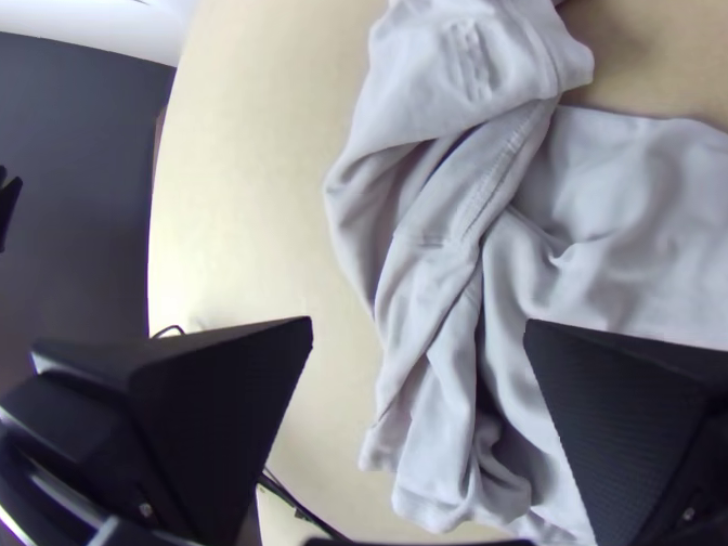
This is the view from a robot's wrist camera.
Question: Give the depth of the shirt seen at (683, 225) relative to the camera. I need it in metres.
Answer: approximately 0.133 metres

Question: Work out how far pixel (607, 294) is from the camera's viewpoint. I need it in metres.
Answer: approximately 0.143 metres

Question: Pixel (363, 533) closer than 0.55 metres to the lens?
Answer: yes

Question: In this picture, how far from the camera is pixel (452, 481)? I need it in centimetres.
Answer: approximately 19.5 centimetres

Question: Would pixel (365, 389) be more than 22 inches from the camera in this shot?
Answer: no

